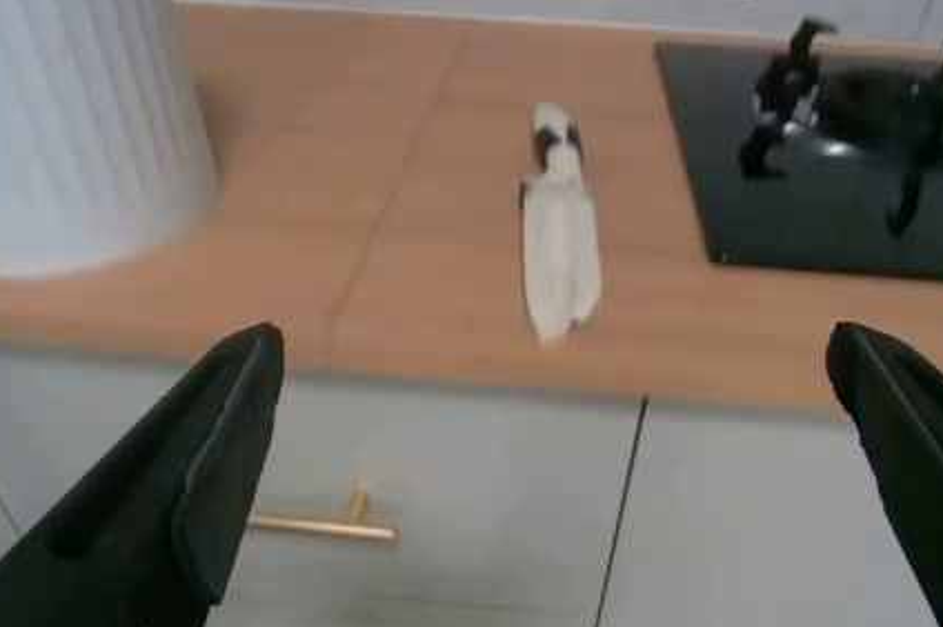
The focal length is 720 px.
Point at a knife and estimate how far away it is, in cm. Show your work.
Position in the image: (559, 234)
Endpoints: (522, 223), (595, 219)
Size in pixels = √((595 − 522)² + (223 − 219)²) = 73 px
Physical size ≈ 4.3 cm
Distance = focal length × physical size ÷ size in pixels = 720 × 4.3 ÷ 73 = 42.4 cm
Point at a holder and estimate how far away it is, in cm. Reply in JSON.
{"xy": [16, 101], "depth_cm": 32.2}
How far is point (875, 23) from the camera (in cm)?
79.5
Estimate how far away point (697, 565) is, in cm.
47.4
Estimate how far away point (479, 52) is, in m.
0.711
